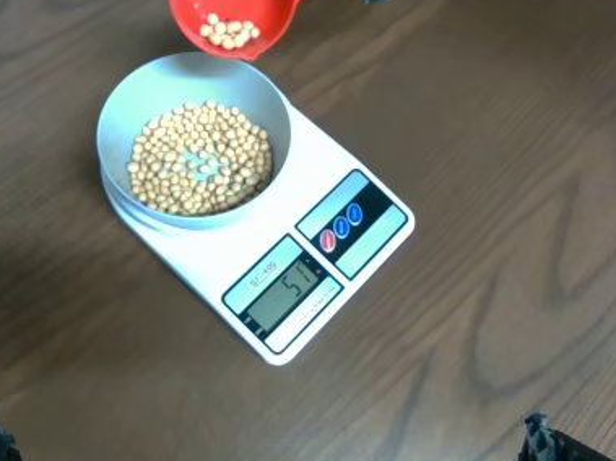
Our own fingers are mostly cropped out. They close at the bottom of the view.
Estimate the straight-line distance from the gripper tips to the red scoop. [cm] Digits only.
24.6
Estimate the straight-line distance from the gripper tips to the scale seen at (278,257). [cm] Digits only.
27.4
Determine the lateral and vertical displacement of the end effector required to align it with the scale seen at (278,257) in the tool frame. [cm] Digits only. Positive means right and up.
0.5, -8.0
